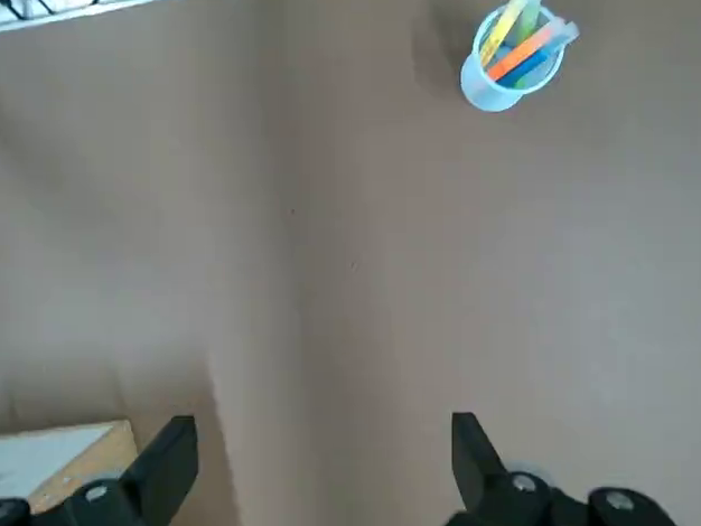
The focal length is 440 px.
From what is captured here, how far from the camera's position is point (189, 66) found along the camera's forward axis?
22.21 inches

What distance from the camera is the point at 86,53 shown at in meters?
0.572

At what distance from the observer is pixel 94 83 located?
1.890 ft

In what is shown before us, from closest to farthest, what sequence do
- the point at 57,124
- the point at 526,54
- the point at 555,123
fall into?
the point at 526,54 → the point at 555,123 → the point at 57,124

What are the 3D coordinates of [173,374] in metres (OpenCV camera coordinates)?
(-0.254, 0.159, 0.618)

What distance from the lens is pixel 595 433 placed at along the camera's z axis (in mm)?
582

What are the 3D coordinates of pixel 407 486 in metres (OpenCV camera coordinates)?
(0.080, 0.318, 0.611)

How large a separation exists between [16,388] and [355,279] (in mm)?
531

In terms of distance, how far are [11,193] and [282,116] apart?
398 mm

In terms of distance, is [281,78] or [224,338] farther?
[224,338]

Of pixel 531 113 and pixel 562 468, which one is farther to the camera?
pixel 562 468

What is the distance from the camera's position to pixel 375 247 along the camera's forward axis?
1.883ft

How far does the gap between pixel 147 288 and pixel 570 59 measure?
2.062 ft

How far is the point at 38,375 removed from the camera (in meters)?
0.633

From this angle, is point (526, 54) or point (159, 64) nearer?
point (526, 54)

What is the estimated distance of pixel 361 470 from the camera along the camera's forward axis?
613 mm

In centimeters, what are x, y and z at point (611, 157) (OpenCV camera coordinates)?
(32.8, -13.3, 53.9)

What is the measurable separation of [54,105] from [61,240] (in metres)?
0.182

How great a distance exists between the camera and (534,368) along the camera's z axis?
0.578 metres

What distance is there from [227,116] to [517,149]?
0.376 meters

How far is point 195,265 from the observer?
0.595 meters

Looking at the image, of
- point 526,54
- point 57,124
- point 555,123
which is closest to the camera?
point 526,54

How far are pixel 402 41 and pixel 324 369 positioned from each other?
44.1 cm
